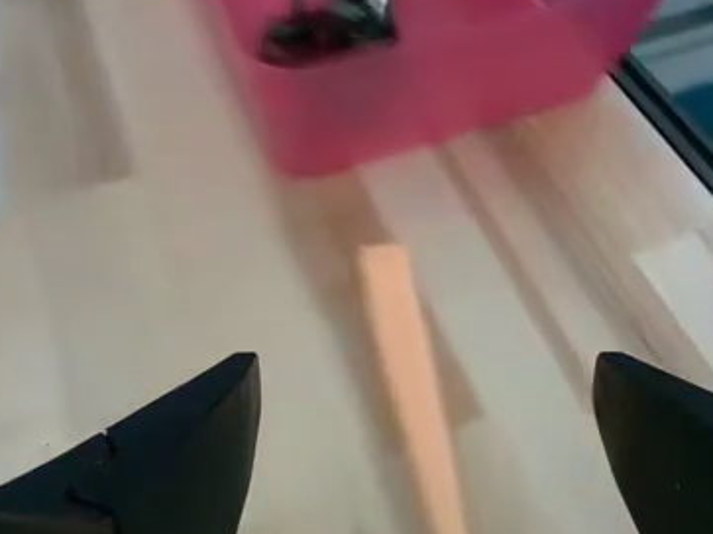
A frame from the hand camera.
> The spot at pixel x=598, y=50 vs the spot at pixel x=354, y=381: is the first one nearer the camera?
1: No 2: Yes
1
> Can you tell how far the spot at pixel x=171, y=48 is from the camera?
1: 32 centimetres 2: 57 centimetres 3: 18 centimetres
1
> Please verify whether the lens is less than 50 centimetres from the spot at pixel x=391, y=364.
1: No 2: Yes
2
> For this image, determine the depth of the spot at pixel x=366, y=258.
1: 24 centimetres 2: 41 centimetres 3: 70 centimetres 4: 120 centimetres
1
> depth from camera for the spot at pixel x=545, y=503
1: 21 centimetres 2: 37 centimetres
1
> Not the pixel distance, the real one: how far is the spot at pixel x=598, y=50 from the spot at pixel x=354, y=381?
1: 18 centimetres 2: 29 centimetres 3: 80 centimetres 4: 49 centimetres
1
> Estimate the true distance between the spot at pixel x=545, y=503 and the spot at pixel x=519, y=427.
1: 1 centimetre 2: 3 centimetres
2
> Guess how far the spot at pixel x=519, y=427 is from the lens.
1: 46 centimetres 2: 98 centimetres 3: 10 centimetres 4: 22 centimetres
4
